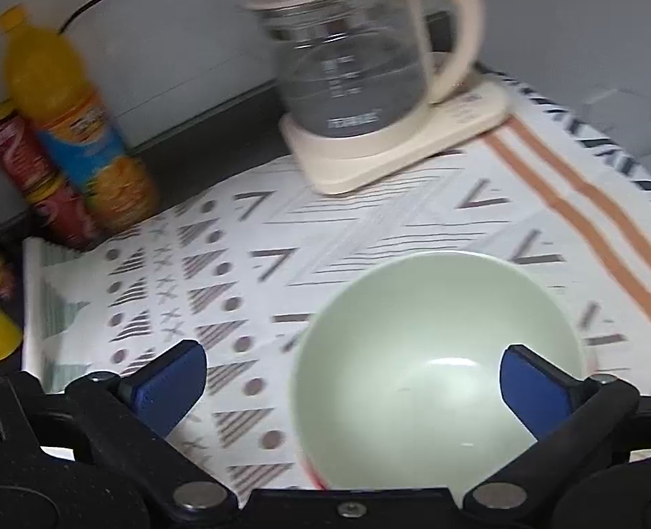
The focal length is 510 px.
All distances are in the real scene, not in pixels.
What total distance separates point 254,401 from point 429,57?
0.338 meters

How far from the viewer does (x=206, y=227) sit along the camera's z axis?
506 millimetres

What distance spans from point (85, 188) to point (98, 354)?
0.573ft

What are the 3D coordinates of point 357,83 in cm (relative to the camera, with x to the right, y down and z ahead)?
(2.6, -15.1, 40.7)

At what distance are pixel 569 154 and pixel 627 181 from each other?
67mm

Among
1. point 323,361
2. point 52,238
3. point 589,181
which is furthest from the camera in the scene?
point 52,238

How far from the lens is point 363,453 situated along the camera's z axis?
0.274 meters

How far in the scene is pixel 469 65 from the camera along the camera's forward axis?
448mm

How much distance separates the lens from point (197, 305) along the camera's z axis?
44.6cm

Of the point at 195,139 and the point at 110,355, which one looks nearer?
the point at 110,355

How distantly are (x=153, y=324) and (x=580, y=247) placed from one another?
37.0cm

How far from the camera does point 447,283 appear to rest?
28.2cm

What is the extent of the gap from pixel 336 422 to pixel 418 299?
84mm

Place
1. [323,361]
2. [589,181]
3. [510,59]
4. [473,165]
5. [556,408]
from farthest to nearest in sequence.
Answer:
[510,59] > [473,165] > [589,181] > [323,361] > [556,408]

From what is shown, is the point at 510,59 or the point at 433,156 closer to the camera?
the point at 433,156

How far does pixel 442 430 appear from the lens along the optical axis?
29.3 centimetres

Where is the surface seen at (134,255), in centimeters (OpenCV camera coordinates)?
(-20.2, -0.8, 51.3)

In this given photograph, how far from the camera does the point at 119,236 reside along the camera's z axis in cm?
53.6

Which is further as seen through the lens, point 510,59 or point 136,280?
point 510,59

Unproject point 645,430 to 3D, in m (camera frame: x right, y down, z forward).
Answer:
(0.058, 0.032, 0.077)

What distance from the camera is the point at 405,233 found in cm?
42.7

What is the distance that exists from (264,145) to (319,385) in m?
0.358

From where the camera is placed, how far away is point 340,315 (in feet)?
0.909
